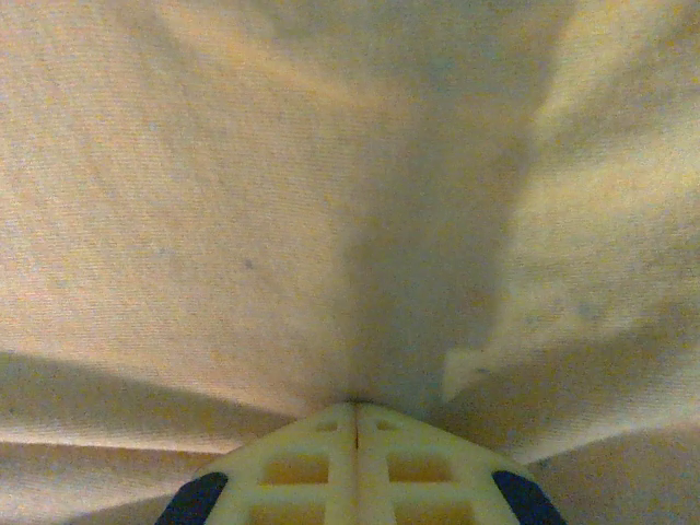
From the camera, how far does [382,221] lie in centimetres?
7.9

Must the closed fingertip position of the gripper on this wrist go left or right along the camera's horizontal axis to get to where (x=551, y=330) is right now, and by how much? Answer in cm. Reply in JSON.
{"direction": "right", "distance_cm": 3.9}

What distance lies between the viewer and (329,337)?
0.087 m

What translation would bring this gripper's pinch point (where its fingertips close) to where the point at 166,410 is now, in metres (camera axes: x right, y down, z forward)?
(-0.042, -0.003, 0.001)

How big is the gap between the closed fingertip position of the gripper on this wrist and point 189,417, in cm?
3.7

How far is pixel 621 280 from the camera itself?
81 millimetres

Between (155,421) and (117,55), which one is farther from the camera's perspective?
(155,421)

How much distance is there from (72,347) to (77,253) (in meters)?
0.021

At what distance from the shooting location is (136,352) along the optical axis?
0.293 ft

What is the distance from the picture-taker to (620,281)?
8.1 centimetres

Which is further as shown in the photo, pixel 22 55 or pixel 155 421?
pixel 155 421

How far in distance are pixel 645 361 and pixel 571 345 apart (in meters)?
0.016

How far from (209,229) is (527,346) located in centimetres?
6.7

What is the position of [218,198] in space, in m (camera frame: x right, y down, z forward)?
(-0.024, -0.012, 0.078)

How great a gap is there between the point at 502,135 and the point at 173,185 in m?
0.059

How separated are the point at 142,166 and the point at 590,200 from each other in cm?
8.1

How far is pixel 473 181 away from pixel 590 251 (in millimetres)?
26

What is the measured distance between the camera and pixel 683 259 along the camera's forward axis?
7.9cm

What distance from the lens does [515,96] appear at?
0.071m

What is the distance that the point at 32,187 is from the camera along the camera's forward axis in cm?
7.8

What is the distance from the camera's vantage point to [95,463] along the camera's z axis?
99mm

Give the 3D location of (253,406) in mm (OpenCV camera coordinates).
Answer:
(-21, 30, 93)

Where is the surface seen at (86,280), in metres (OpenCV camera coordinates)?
(-0.052, 0.003, 0.084)
